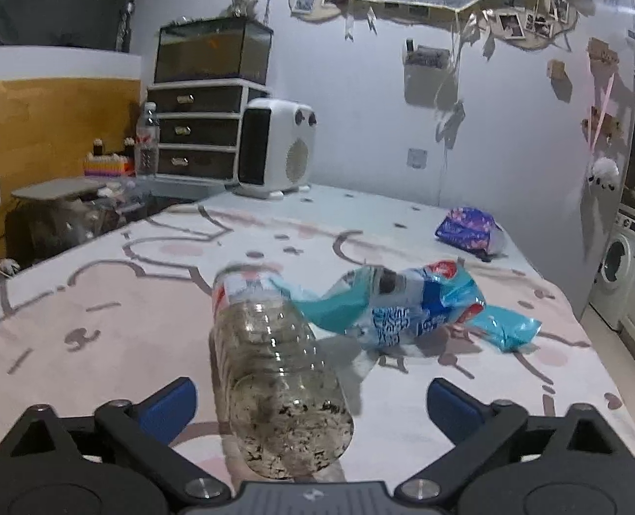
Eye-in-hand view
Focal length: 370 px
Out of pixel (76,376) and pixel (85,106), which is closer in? pixel (76,376)
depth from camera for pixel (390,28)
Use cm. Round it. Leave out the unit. 92
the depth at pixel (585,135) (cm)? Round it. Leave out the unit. 83
